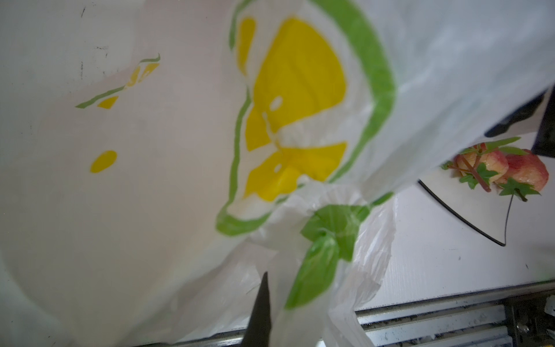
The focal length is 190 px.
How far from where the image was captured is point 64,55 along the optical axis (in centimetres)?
22.7

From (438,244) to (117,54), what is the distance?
20.22 inches

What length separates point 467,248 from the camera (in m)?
0.310

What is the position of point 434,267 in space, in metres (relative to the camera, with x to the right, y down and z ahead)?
(0.243, 0.136, 0.296)

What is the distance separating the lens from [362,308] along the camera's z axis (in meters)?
0.268

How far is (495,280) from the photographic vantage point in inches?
12.42

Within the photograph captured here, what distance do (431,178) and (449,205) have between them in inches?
2.07

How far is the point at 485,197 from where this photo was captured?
0.320m

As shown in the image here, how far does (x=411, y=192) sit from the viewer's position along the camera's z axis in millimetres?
299

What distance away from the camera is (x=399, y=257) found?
0.286m

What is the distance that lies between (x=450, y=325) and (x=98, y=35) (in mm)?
612

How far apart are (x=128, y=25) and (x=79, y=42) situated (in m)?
0.059

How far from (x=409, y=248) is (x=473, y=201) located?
0.464 ft

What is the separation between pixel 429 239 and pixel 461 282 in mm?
84

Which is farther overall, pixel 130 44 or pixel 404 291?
pixel 404 291

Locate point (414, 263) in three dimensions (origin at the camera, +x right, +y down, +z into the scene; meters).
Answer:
(0.208, 0.126, 0.290)

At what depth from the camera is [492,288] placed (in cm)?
31.3

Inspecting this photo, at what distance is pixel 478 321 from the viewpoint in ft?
0.990

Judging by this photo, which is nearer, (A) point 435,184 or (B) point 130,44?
(B) point 130,44

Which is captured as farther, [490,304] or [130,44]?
[490,304]

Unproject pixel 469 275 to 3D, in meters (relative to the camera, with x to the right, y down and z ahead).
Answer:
(0.309, 0.152, 0.307)
